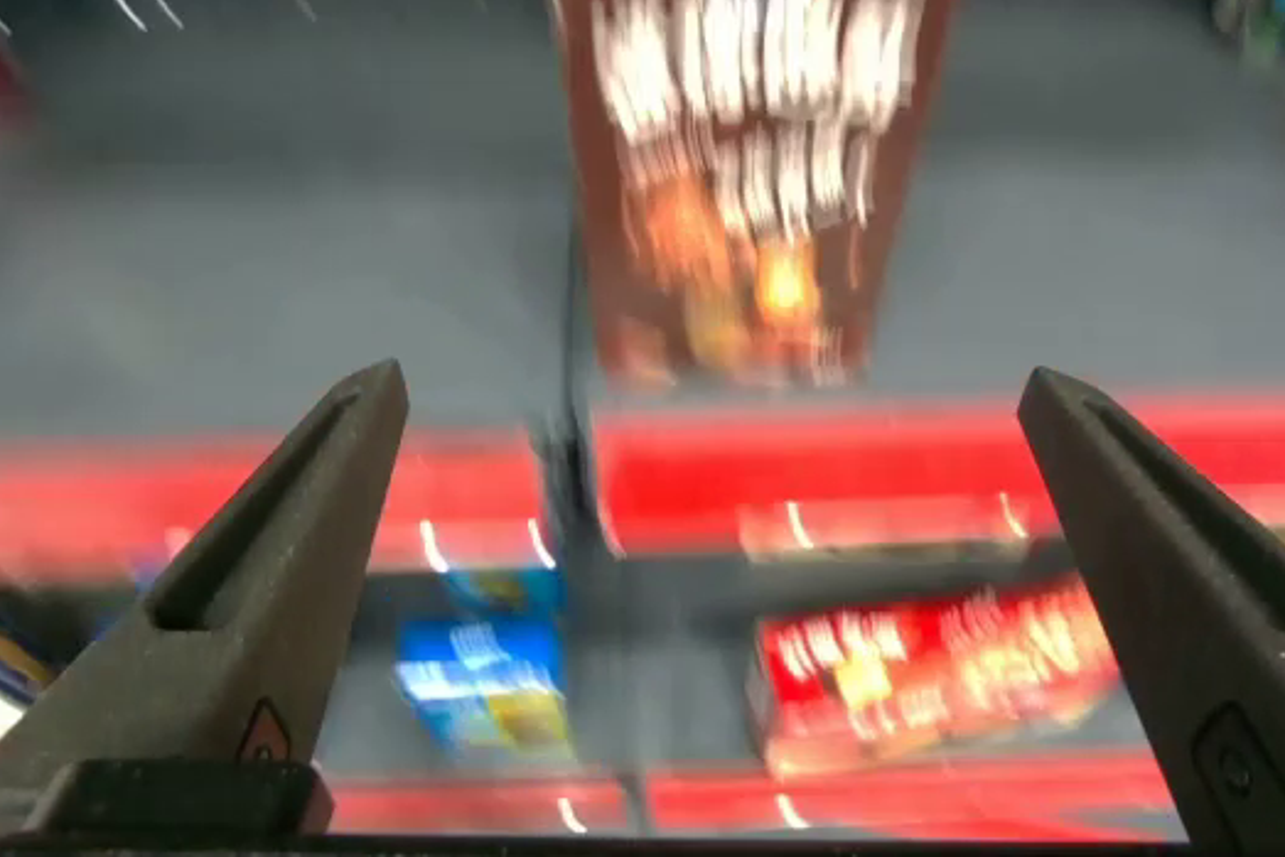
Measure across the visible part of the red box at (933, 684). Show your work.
Real size ≈ 9.7 cm
Edges: (920, 603), (943, 739)
Size in pixels = √((943 - 920)² + (739 - 603)²) = 138 px
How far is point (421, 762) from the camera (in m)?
0.573
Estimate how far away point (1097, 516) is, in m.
0.105
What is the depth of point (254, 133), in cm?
39.4
